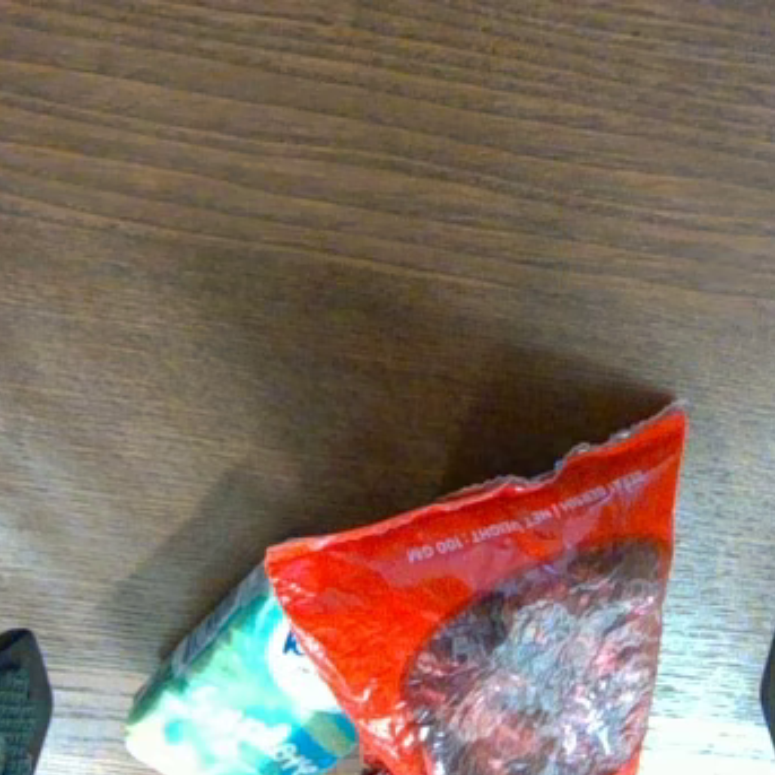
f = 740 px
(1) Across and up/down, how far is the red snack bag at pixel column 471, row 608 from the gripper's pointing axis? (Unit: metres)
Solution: Right 0.014 metres, down 0.036 metres.
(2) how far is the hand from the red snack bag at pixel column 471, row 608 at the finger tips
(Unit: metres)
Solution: About 0.065 metres.
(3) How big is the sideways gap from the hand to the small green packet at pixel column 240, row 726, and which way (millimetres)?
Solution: Left 46 millimetres.
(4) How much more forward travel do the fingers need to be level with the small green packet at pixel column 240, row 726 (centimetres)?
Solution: About 6.9 centimetres.
